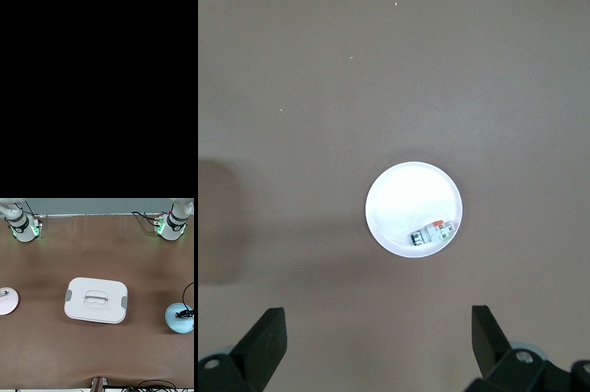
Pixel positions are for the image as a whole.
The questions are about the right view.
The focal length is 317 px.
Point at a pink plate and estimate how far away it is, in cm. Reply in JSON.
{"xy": [402, 205], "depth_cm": 61.9}
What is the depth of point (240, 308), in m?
0.65
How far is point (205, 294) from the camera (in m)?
0.65
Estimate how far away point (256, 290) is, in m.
0.65
